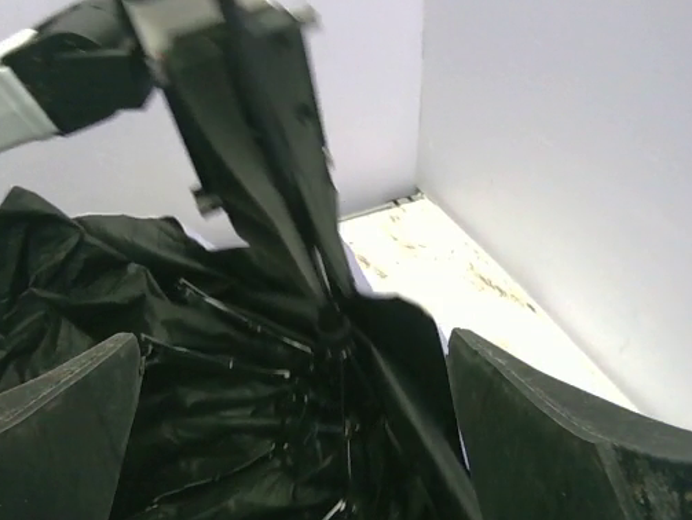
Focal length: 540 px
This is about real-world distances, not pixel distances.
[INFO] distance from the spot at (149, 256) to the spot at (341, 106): 58cm
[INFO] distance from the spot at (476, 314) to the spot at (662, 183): 32cm
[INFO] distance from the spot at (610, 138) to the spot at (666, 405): 32cm
